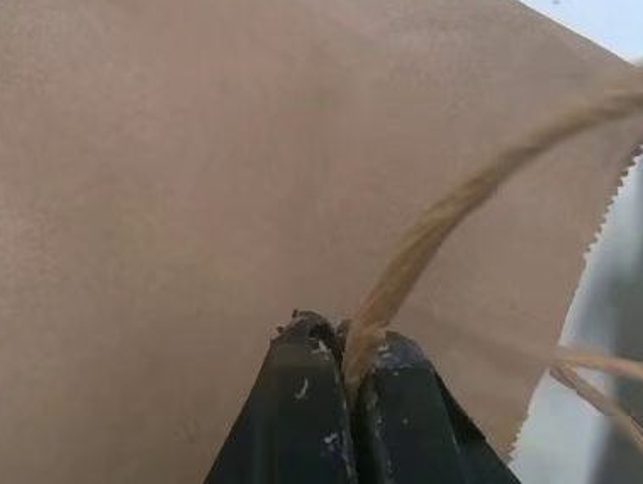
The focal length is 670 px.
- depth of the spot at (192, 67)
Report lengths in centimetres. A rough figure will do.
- It's about 13 centimetres away.
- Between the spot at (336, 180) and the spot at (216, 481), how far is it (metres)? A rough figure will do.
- I get 0.07 metres.
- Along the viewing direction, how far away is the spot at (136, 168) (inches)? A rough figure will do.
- Depth: 4 inches.
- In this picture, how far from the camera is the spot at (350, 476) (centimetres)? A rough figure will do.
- About 6 centimetres from the camera.
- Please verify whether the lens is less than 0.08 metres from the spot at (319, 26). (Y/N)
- N
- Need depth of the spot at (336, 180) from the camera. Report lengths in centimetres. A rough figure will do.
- 12 centimetres, roughly.
